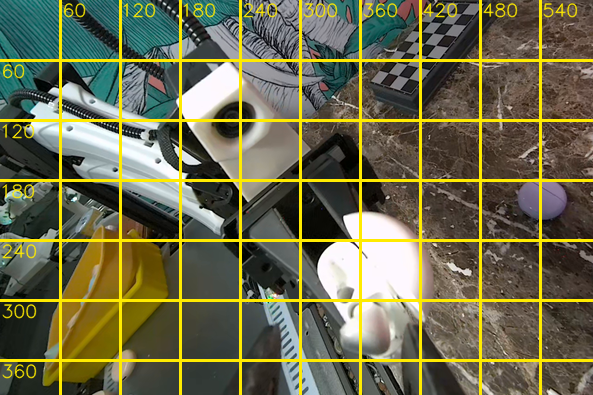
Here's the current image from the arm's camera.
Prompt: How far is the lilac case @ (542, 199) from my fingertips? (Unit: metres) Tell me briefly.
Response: 0.36 m in a straight line.

